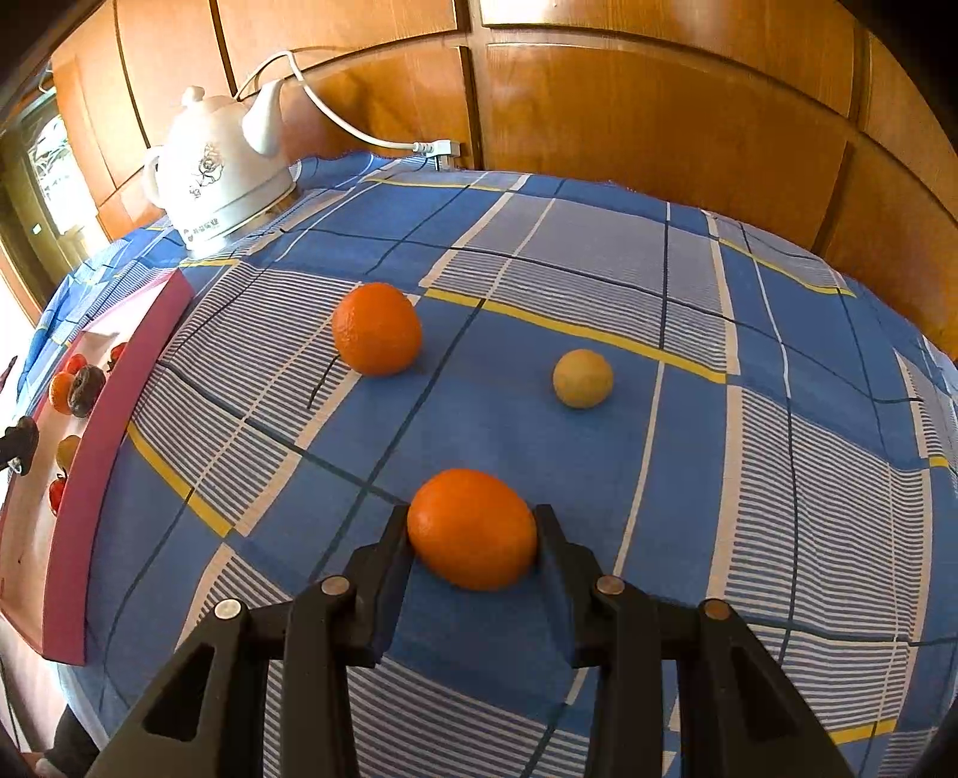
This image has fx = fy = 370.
Q1. Jaw opening for the orange (centimetres)? Number only.
A1. 4.0

Q2. Does the pale round fruit surpass 5.9 centimeters in width?
A2. No

Q3. Identify whichever of the pale round fruit and the orange lies farther from the camera.
A3. pale round fruit

